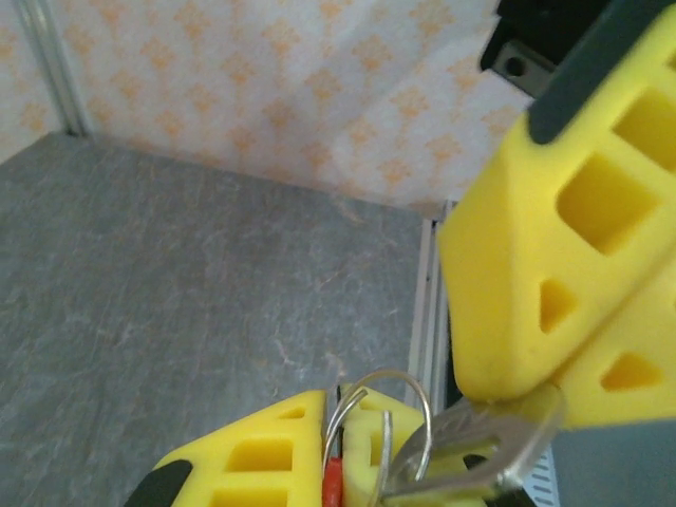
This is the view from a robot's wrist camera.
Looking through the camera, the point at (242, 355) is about 0.481m away.
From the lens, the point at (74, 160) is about 0.713m away.
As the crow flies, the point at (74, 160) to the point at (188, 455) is 0.800m.
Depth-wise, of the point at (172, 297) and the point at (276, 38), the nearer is the point at (172, 297).
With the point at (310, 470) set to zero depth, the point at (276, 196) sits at 0.639m.
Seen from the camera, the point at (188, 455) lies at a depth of 0.064m.
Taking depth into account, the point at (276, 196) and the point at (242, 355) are 0.305m apart.
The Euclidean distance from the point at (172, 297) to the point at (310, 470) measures 0.511m.
